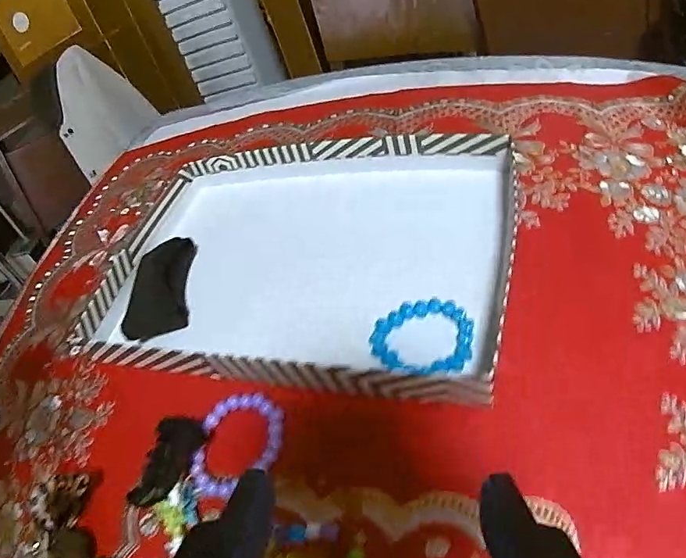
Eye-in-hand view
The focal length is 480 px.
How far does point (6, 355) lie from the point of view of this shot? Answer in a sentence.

From the lens, point (6, 355) is about 43.7 cm away.

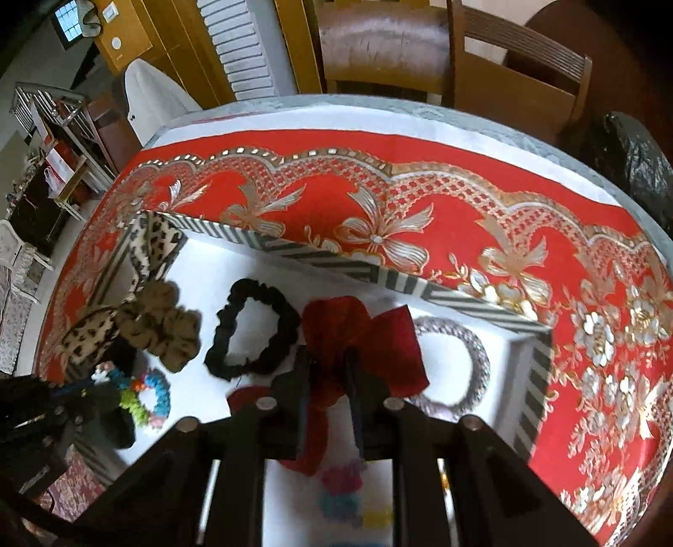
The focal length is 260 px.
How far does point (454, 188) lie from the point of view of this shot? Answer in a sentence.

From the lens, point (454, 188) is about 18.9 cm away.

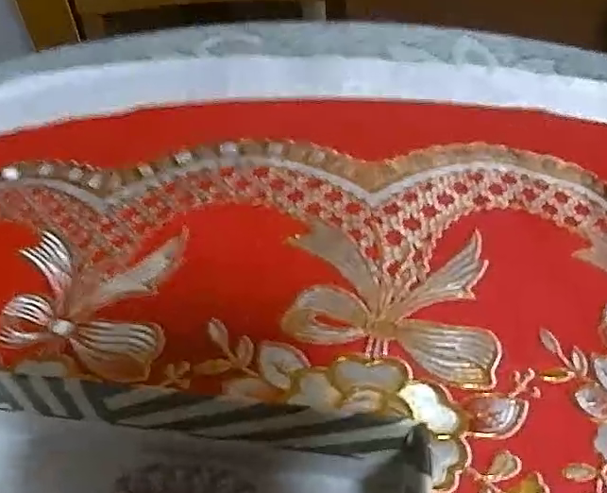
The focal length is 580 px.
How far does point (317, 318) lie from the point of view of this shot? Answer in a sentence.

From the lens, point (317, 318) is about 18.5 cm away.

